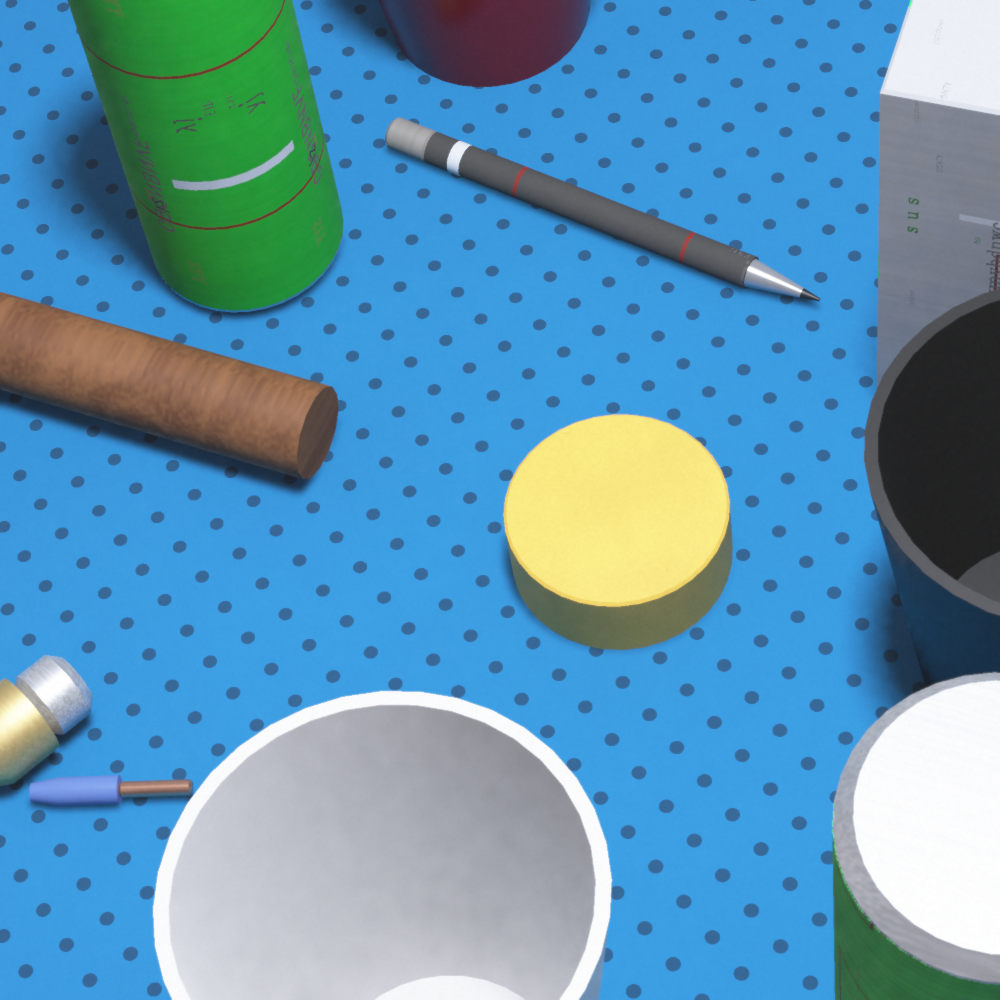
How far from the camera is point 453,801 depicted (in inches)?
24.87

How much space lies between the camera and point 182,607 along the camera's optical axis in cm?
75.6

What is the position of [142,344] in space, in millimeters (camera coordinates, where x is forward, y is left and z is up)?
(770, 92, 40)

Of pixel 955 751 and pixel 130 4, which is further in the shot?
pixel 130 4

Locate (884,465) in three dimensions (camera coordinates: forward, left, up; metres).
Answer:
(0.661, -0.085, 0.008)

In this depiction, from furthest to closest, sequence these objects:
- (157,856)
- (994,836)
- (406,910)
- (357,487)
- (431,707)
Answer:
1. (357,487)
2. (157,856)
3. (406,910)
4. (431,707)
5. (994,836)

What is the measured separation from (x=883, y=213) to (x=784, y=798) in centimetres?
14.1

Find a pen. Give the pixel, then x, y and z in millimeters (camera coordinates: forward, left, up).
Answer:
[589, 209], at (800, -24, 78)

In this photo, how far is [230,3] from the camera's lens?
704mm

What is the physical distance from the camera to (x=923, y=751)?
0.578m

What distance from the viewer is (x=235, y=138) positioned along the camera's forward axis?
2.428 feet

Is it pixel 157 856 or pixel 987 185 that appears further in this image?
pixel 157 856

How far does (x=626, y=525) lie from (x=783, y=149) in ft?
0.464

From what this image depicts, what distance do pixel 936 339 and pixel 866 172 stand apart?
149mm

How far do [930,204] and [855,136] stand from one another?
0.440ft

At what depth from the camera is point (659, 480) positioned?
734 millimetres

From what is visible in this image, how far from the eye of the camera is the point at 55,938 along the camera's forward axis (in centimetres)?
71.0

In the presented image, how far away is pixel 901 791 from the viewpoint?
57.3 cm
